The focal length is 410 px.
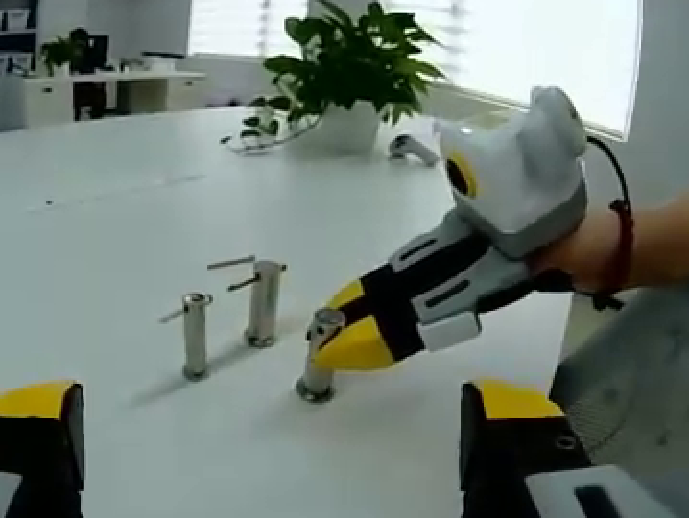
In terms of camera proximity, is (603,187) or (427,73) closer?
(427,73)

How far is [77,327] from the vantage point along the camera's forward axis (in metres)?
0.266

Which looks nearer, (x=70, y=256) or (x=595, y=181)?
(x=70, y=256)

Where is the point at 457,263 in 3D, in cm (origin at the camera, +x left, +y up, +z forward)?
(-7.0, -0.4, 24.6)

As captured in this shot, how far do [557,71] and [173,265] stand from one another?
2396 millimetres

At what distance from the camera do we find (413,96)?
0.888 meters

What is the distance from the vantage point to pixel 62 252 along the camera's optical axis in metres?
0.350

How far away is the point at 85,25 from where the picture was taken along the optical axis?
12.577 ft

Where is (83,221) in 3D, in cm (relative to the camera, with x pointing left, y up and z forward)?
(31.1, 3.9, 41.5)

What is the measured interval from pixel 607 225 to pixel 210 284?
325mm

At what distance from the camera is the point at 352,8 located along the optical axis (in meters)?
2.552

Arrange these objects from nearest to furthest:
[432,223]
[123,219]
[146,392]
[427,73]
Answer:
1. [146,392]
2. [123,219]
3. [432,223]
4. [427,73]

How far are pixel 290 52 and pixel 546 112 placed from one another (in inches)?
134.93

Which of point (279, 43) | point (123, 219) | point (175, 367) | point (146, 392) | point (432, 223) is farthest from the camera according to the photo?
point (279, 43)

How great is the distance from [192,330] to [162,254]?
18.6 centimetres

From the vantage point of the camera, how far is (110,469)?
177mm

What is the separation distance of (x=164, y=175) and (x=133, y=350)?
1.387 feet

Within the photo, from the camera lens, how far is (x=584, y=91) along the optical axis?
191.1 centimetres

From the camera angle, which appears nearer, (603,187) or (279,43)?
(603,187)

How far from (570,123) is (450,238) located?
0.107m

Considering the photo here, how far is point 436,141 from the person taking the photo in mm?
1268

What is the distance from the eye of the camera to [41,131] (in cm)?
76.9

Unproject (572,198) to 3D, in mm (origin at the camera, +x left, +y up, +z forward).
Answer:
(-122, 27, 189)
